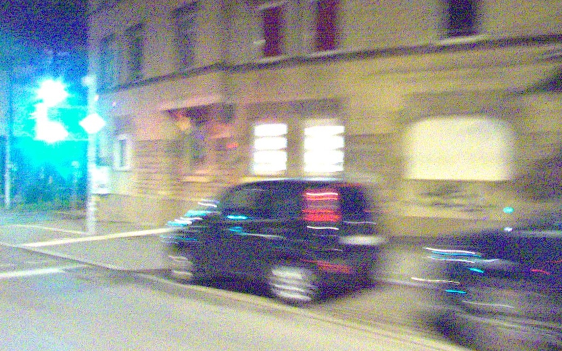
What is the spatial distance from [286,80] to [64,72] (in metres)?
17.7

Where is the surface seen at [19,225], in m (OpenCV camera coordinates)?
(-9.78, 1.84, 20.52)

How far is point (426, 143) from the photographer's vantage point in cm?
1171

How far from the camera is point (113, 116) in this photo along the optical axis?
19.7 m

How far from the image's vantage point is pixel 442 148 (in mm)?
11540

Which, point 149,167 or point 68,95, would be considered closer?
point 149,167

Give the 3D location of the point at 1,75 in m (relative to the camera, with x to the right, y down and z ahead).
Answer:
(-15.26, -5.36, 30.01)

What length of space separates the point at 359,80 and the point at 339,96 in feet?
2.14

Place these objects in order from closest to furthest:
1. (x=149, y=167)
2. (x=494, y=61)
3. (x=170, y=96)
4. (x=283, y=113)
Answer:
(x=494, y=61)
(x=283, y=113)
(x=170, y=96)
(x=149, y=167)

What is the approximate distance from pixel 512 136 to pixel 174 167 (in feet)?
35.5

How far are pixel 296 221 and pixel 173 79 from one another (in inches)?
442

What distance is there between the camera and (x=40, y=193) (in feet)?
103

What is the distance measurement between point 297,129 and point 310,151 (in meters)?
0.66

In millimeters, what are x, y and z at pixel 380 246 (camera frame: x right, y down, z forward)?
(1317, 907, 6591)

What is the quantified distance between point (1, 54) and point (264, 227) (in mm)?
28805

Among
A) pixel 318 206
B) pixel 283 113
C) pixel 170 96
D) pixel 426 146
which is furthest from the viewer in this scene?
pixel 170 96

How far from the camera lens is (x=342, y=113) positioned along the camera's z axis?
41.9ft

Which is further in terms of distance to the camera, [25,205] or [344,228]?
[25,205]

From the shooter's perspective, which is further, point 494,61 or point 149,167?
point 149,167

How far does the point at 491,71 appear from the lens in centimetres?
1071

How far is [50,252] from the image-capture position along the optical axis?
11.9 metres

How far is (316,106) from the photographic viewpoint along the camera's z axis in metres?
13.1

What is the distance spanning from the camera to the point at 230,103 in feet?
48.4
